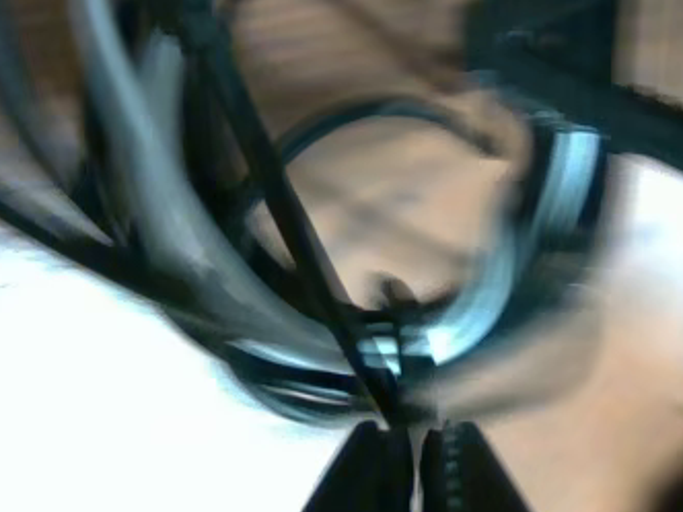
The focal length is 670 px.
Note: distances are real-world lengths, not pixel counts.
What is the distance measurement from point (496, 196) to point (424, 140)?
3.7 centimetres

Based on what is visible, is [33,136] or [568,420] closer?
[33,136]

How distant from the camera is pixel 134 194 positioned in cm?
15.8

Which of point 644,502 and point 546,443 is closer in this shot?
point 546,443

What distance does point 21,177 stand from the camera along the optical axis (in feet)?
0.509

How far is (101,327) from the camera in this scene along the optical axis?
0.171 metres

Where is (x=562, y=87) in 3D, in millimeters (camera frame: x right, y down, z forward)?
(46, -35, 132)

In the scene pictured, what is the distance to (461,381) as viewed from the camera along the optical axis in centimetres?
23.6

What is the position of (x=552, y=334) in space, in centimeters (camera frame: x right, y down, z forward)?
(8.2, 3.0, 25.5)

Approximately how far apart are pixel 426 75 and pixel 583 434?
0.171 m

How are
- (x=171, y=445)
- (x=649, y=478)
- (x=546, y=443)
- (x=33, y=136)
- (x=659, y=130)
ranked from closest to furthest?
1. (x=659, y=130)
2. (x=33, y=136)
3. (x=171, y=445)
4. (x=546, y=443)
5. (x=649, y=478)

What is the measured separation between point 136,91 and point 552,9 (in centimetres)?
9.1

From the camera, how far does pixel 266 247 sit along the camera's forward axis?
0.178m

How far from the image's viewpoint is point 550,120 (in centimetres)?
13.6

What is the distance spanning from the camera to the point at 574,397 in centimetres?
27.0

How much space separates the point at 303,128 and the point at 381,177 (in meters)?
0.030

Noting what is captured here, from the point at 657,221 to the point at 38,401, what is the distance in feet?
0.779

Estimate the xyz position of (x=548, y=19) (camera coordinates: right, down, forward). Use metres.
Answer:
(0.043, -0.049, 0.132)

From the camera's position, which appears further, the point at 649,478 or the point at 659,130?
the point at 649,478

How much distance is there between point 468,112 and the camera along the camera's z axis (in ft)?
0.692

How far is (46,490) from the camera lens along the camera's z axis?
17.4 centimetres

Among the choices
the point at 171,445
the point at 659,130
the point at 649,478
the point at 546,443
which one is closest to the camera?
the point at 659,130

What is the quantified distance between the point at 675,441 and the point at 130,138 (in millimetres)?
292
